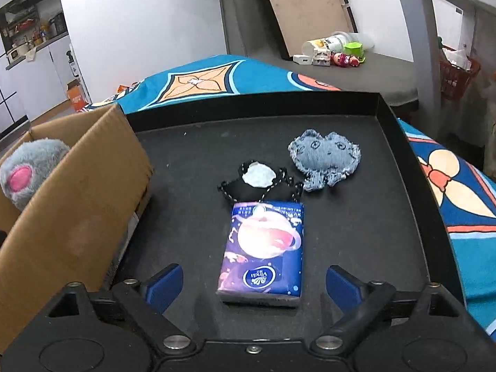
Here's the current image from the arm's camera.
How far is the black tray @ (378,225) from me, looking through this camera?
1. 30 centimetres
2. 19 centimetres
2. 19 centimetres
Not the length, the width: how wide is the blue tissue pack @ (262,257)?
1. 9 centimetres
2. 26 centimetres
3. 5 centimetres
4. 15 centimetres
3. 5 centimetres
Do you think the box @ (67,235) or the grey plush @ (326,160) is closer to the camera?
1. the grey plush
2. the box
2. the box
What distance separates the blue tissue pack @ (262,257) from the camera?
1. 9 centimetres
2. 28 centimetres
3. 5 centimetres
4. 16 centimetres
4. 16 centimetres
